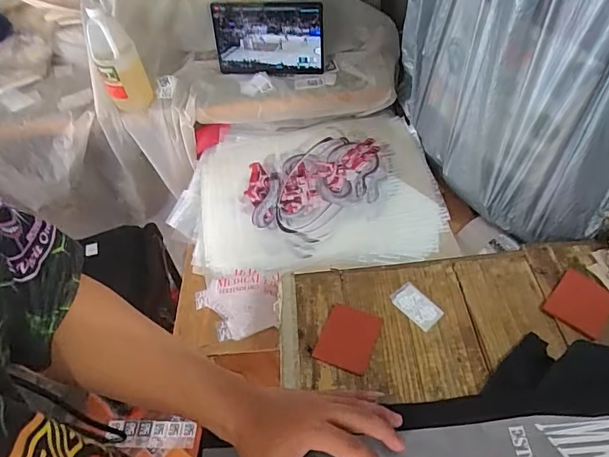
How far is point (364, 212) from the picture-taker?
91.9 cm

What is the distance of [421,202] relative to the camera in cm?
92.2

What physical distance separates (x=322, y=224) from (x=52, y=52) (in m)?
0.870

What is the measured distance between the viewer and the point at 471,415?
0.466m

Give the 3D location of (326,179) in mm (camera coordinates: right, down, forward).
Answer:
(51, -111, 982)

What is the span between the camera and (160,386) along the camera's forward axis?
0.419 m

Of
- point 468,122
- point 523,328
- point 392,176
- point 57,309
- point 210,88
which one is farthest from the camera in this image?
point 210,88

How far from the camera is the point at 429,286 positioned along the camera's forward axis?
720 millimetres

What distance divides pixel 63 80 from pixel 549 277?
125.7 cm

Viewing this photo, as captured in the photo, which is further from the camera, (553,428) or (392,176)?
(392,176)

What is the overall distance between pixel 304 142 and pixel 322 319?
513 millimetres

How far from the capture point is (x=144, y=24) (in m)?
1.083

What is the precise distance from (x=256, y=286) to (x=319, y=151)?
38.9cm

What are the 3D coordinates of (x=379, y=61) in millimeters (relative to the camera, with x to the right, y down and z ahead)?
(198, -438, 1119)

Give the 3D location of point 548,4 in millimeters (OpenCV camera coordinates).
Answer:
(322, -295, 551)

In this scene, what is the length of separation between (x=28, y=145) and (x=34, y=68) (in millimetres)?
213

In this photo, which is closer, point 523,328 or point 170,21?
point 523,328

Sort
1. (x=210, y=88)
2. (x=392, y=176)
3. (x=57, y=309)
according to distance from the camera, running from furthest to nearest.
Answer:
1. (x=210, y=88)
2. (x=392, y=176)
3. (x=57, y=309)

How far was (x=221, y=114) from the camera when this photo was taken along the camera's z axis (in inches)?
41.69

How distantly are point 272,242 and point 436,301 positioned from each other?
344 mm

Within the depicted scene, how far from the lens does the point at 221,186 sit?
101.6 cm

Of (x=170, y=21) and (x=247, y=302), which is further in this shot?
(x=170, y=21)

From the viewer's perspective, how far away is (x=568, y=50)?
560 mm
